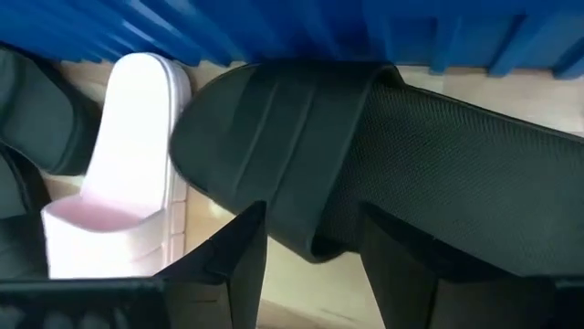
Q: Which of the surface at x=60, y=94 and the surface at x=237, y=140 is at the greater distance from the camera?
A: the surface at x=60, y=94
Q: What distance is the surface at x=349, y=216 from the camera at? A rough figure will do.
A: 18 cm
Q: Where along the depth axis is the surface at x=434, y=149, counting from the camera? A rough figure will do.
A: 17 cm
